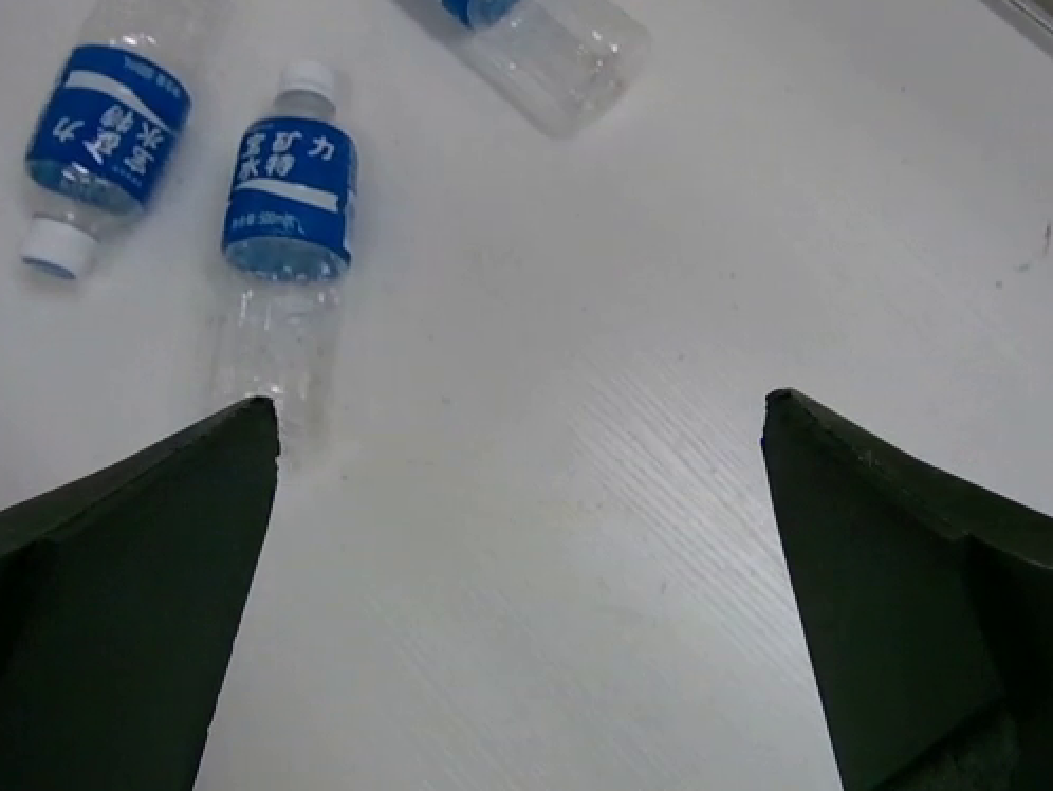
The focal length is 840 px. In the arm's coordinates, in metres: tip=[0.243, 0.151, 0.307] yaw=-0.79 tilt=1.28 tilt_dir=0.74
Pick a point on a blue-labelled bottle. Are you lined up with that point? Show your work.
Blue-labelled bottle: at (294, 180)
Spot straight below the gripper: (472, 570)
Offset right in the picture ≈ -0.092 m
Offset up in the picture ≈ 0.174 m
Picture right, in the arm's axes = (cos(yaw), sin(yaw)) = (cos(-0.79), sin(-0.79)) = (0.704, -0.710)
Picture up, in the arm's axes = (-sin(yaw), cos(yaw)) = (0.710, 0.704)
Move = offset right * picture right + offset up * picture up = -0.092 * (0.704, -0.710) + 0.174 * (0.710, 0.704) = (0.059, 0.188) m
Target = tip + move = (0.243, 0.151) + (0.059, 0.188) = (0.302, 0.339) m
Distance to move = sqrt(0.059^2 + 0.188^2) = 0.197 m
Lined up (within 0.02 m)? 0.197 >= 0.02, so no
